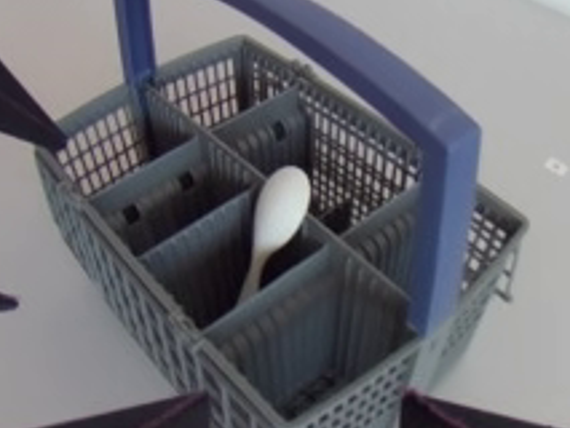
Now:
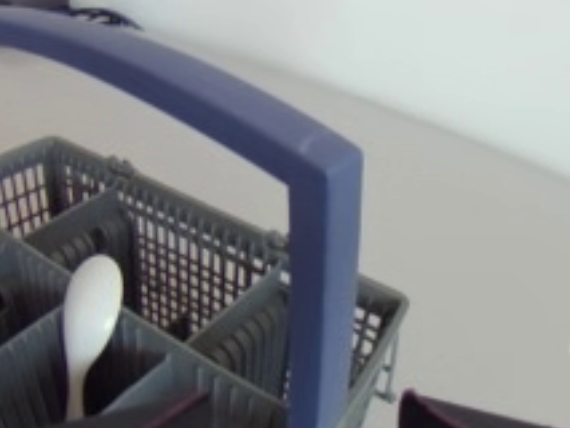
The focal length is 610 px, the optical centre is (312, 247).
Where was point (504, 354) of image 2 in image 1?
[484, 162]
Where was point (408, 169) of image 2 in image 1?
[430, 11]
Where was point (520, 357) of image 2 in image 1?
[498, 165]
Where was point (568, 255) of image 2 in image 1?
[565, 87]
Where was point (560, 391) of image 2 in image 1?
[529, 196]
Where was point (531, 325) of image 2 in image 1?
[515, 141]
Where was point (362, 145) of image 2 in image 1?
out of view
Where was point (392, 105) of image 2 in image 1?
out of view
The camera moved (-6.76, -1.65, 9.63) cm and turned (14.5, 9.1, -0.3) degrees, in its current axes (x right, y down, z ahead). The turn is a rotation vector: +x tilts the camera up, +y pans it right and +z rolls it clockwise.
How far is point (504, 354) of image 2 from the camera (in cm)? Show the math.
Match in image 1: (484, 162)
Lens distortion: too large to triangulate
Depth: about 38.8 cm
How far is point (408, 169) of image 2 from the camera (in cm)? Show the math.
Match in image 1: (430, 11)
Lens distortion: too large to triangulate
Depth: about 58.8 cm
